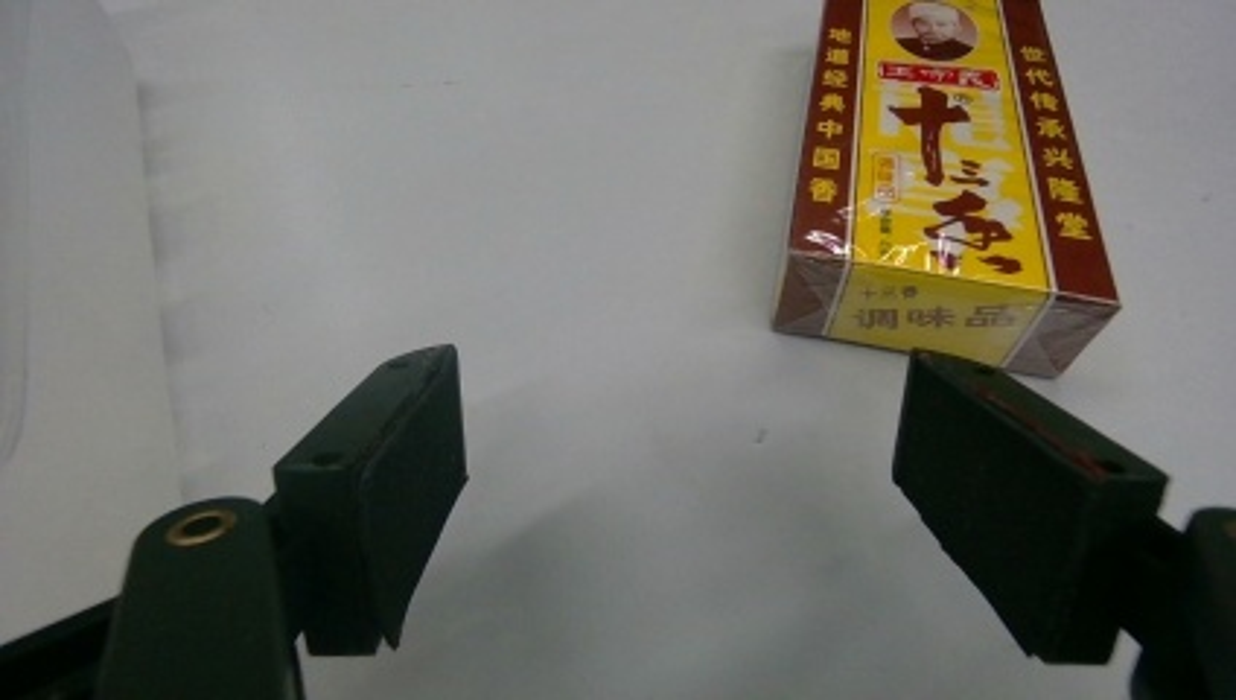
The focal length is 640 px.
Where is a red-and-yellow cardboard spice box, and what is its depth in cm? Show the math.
Pixel: (945, 255)
Opposite edges: (801, 150), (1092, 197)
Span in pixels = √((1092 − 801)² + (197 − 150)²) = 295 px
Real span ≈ 5.8 cm
Distance = focal length × real span / span in pixels = 640 × 5.8 / 295 = 12.6 cm
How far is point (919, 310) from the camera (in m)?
0.122
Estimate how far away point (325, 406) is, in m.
0.131
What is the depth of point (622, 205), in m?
0.164
